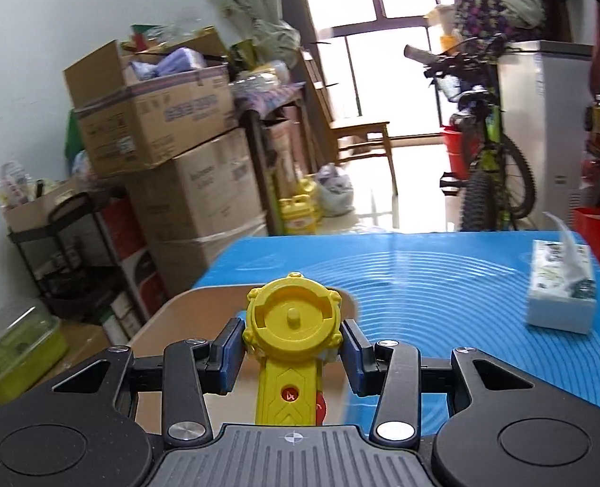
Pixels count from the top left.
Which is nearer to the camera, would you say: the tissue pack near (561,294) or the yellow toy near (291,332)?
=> The yellow toy
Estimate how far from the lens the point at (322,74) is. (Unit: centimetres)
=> 214.2 cm
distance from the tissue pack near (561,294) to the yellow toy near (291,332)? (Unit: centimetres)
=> 35.6 cm
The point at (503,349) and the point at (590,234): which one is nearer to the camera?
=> The point at (503,349)
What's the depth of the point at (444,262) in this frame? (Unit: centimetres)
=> 51.5 cm
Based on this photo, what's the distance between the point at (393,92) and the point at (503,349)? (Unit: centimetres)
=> 293.1 cm
